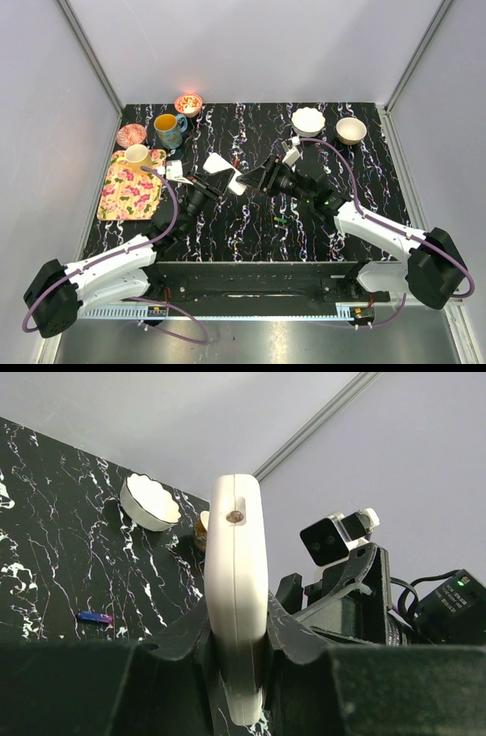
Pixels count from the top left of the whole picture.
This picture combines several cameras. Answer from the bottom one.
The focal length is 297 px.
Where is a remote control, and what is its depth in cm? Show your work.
Location: (235, 561)
Endpoints: (206, 599), (266, 599)
Span in pixels = 266 − 206 = 60 px
Physical span ≈ 1.6 cm
Depth = focal length × physical span / span in pixels = 297 × 1.6 / 60 = 7.9 cm
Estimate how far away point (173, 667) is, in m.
0.046
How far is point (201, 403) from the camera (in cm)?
65.5
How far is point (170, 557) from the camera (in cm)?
61.3
